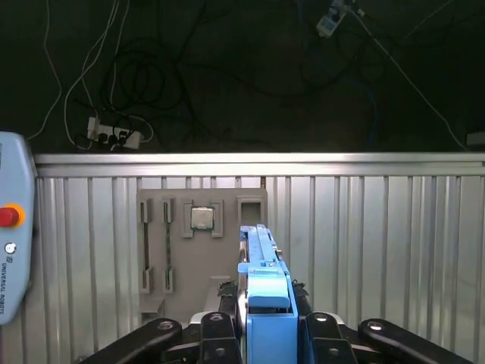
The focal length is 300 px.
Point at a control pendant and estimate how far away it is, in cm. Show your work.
Position in the image: (11, 236)
Opposite edges: (18, 134), (18, 309)
Size in the image = 309 − 134 = 175 px
Real size ≈ 26.9 cm
Depth = focal length × real size / size in the image = 300 × 26.9 / 175 = 46.1 cm
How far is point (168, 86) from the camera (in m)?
1.284
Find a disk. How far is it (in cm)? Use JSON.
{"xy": [267, 304], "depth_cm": 12.5}
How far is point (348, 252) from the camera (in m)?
0.489
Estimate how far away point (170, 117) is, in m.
1.292
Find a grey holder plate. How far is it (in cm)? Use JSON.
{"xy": [228, 262], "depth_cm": 48.0}
